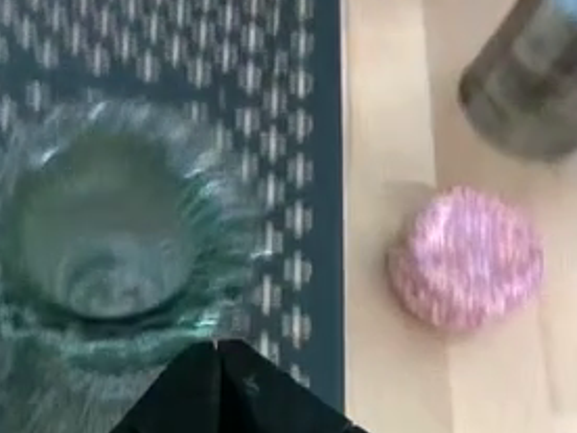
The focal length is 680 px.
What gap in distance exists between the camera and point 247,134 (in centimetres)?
20.6

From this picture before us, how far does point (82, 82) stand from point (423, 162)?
0.23 m

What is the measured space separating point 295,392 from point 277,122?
0.14 meters

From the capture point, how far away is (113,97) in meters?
0.20

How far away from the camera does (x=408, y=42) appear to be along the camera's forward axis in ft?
1.41

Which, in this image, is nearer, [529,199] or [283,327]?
[283,327]

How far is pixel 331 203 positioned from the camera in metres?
0.20

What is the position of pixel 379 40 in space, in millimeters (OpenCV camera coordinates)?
(51, -104, 426)

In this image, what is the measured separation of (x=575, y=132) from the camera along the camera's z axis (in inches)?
15.29

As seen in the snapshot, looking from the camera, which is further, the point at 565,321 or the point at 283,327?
the point at 565,321

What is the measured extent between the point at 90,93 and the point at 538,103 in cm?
25.2

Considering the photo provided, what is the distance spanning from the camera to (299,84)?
219mm

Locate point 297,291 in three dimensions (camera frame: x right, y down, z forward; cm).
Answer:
(0.2, 2.0, 18.5)

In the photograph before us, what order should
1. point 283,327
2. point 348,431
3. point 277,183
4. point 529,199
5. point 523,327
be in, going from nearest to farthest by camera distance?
point 348,431 < point 283,327 < point 277,183 < point 523,327 < point 529,199

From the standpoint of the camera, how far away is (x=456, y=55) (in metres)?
0.43

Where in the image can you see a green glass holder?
(109, 249)

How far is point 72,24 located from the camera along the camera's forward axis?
0.696ft

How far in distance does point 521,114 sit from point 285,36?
0.20 metres
